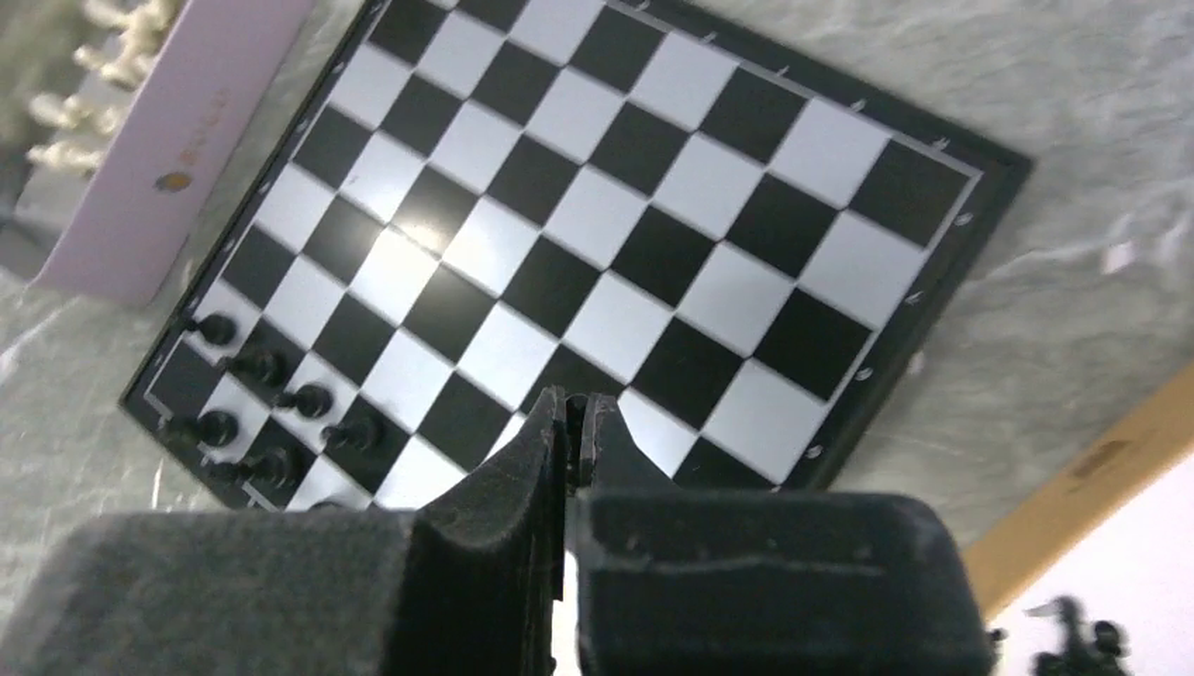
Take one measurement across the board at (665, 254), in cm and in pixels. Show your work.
Real size ≈ 31.8 cm
Edge pixels: (213, 254), (976, 254)
Size in pixels = 976 − 213 = 763 px
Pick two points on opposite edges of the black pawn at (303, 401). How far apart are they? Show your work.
Real size ≈ 2.2 cm
Edge pixels: (273, 401), (332, 401)
Size in pixels = 332 − 273 = 59 px
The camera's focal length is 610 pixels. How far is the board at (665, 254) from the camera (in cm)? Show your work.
Depth = focal length × real size / size in pixels = 610 × 31.8 / 763 = 25.4 cm
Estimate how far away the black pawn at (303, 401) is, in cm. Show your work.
Depth = focal length × real size / size in pixels = 610 × 2.2 / 59 = 22.7 cm
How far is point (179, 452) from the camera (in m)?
0.27
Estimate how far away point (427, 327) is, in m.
0.25
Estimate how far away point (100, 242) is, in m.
0.27
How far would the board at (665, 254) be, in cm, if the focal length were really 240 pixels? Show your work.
Depth = focal length × real size / size in pixels = 240 × 31.8 / 763 = 10.0 cm
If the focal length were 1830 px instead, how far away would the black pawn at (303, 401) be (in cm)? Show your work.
Depth = focal length × real size / size in pixels = 1830 × 2.2 / 59 = 68.2 cm
